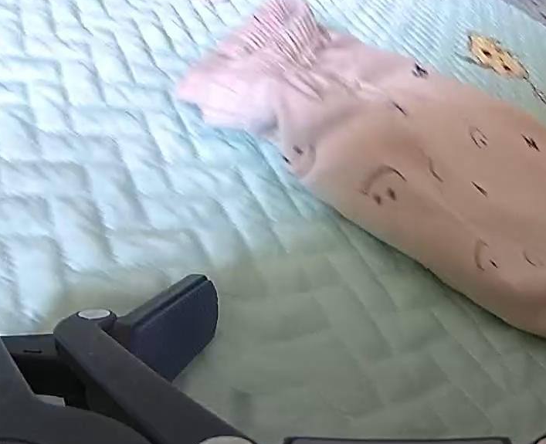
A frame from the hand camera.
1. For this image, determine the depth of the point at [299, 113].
21.0 centimeters
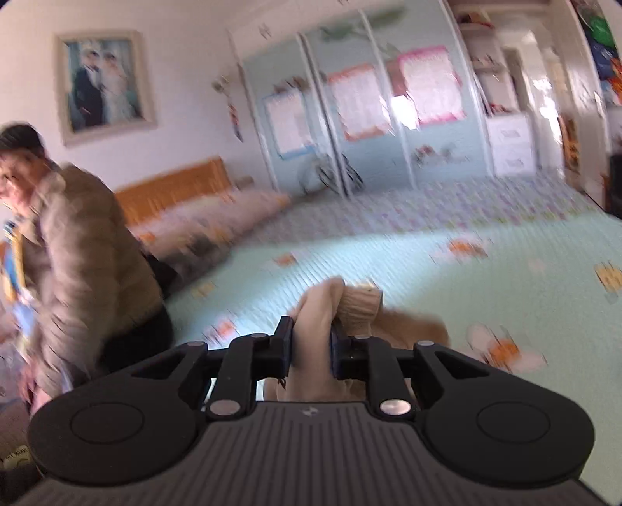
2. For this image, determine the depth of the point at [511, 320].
39.3 centimeters
